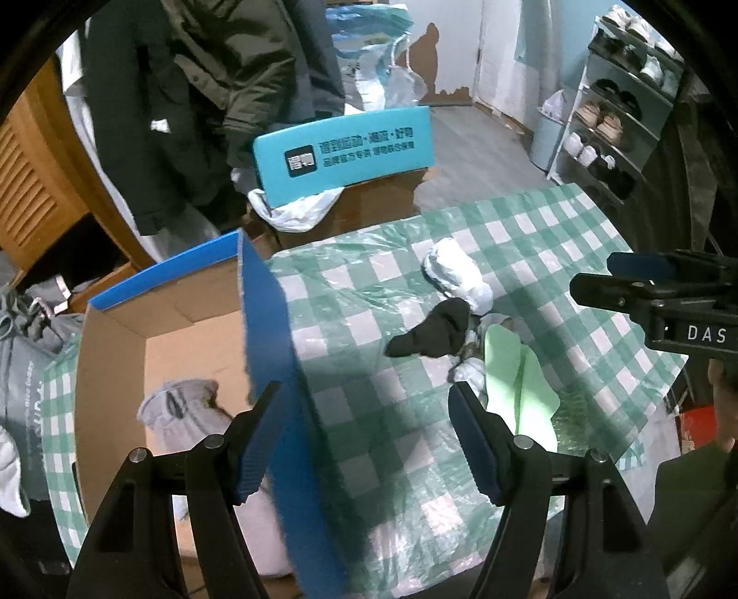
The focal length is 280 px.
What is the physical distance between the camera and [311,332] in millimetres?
286

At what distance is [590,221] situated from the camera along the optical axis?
14.37 inches

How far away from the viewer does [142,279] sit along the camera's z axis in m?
0.206

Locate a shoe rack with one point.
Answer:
(614, 115)

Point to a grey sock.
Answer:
[185, 410]

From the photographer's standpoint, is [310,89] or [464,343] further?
[310,89]

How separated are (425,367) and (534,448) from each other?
8.57 inches

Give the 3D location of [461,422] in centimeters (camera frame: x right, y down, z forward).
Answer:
(3.5, 4.1, 9.5)

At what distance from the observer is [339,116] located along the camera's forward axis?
40.2cm

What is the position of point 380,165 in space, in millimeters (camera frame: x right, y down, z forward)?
(26, -276, 487)

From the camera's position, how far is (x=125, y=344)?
253mm

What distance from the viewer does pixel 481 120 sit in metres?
1.303

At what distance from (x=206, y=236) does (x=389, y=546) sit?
829 millimetres

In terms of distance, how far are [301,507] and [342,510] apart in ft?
0.230

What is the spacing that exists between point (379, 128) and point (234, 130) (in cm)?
25.5

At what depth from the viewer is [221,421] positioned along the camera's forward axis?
0.219m

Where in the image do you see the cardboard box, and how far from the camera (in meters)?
[152, 350], 0.289 meters

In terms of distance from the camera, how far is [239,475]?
2.43 inches

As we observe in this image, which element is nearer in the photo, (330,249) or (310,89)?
(330,249)

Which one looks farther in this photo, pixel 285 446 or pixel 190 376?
pixel 190 376
